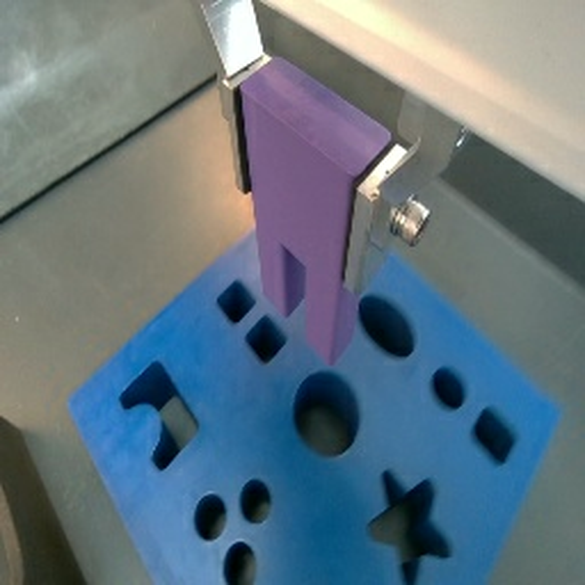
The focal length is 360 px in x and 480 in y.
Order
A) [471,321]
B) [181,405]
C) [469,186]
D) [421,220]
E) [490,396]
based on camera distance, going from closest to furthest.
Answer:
[421,220] < [490,396] < [181,405] < [471,321] < [469,186]

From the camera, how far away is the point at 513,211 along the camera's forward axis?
1.123 ft

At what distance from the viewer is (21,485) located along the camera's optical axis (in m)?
0.222

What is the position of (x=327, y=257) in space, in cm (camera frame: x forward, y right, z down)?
(13.7, 1.6, -1.0)

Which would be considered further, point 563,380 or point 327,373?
point 563,380

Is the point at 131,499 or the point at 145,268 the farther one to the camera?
the point at 145,268

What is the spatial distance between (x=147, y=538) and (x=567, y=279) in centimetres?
38.0

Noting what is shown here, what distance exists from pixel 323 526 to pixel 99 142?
14.88 inches

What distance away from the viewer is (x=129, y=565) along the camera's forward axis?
234 millimetres

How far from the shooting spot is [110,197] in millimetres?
374

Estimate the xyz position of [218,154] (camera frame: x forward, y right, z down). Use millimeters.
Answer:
(404, -77, -118)

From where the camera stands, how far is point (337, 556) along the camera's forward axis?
192mm

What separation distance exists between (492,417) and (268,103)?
0.678 ft

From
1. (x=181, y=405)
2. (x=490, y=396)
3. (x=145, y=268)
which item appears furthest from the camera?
(x=145, y=268)

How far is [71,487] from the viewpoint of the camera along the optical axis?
0.253 metres

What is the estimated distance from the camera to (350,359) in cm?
24.1

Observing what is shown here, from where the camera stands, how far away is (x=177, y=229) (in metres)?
0.355

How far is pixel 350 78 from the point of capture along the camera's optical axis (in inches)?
16.04

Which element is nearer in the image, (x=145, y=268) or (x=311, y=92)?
(x=311, y=92)

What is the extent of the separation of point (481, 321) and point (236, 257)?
21.7 centimetres

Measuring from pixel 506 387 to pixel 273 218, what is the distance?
184 mm

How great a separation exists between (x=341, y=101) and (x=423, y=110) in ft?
0.124

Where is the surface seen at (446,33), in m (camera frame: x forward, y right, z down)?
(0.067, 0.030, -0.037)
